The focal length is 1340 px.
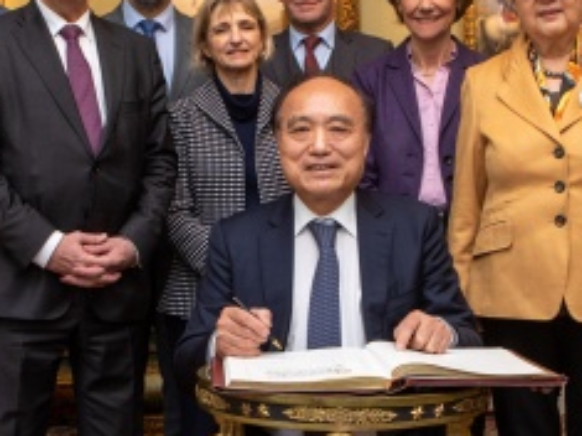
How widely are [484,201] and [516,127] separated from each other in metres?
0.23

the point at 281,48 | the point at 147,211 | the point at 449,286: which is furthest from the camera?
the point at 281,48

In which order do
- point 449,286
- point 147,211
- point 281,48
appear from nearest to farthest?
point 449,286
point 147,211
point 281,48

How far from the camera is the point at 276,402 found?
259 centimetres

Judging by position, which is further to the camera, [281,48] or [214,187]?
[281,48]

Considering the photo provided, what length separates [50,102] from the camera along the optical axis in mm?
3704

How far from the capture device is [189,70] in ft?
14.5

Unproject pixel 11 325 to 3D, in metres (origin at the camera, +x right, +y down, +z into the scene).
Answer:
(-0.78, 0.30, 3.69)

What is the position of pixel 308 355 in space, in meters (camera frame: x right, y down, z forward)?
(0.04, 0.29, 2.78)

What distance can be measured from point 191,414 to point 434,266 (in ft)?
4.33

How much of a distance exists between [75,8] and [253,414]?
1.65 meters

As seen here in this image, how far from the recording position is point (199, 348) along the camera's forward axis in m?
3.02

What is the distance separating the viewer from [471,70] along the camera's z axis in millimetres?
3608

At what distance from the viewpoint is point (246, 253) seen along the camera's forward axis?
10.2 ft

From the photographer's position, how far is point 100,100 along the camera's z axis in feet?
12.5

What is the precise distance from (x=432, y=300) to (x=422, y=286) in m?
0.04

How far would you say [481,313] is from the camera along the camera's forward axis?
11.6 feet

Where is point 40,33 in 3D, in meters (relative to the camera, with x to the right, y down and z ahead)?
(-0.71, -0.52, 3.77)

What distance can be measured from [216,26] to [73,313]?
0.95m

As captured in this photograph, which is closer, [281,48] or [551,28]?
[551,28]

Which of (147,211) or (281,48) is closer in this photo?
(147,211)

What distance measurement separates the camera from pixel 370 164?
398 centimetres

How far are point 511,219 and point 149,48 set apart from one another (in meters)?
1.23
